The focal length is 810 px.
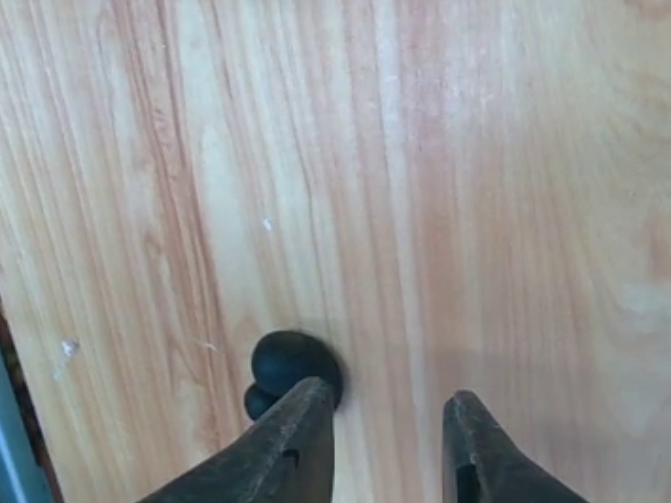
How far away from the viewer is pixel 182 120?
0.600 ft

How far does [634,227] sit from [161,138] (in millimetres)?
104

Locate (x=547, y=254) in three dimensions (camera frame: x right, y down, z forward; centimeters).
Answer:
(4.3, 0.1, 16.0)

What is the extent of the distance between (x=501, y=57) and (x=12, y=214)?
132mm

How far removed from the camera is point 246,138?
0.584ft

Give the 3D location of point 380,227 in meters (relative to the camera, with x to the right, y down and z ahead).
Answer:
(0.010, -0.005, 0.173)

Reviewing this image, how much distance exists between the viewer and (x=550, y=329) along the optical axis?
166mm

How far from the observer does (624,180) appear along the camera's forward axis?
149 millimetres

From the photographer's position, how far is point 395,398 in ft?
0.618

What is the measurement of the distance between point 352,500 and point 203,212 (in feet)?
0.269

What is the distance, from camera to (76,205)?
205 mm

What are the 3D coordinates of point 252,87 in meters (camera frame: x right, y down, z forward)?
(-0.017, -0.034, 0.173)

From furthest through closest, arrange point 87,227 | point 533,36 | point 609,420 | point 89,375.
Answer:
point 89,375 > point 87,227 > point 609,420 > point 533,36

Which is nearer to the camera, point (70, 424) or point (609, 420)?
point (609, 420)

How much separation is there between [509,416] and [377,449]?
3.6 cm

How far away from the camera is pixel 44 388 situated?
0.236 m

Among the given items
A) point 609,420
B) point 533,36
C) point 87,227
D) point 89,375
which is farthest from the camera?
point 89,375

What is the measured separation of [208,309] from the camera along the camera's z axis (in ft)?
0.658

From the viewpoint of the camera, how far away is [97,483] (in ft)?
0.801

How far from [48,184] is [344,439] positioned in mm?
95

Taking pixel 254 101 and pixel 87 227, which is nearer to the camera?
pixel 254 101

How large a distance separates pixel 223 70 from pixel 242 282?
0.049 m

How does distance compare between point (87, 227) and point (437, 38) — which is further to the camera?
point (87, 227)
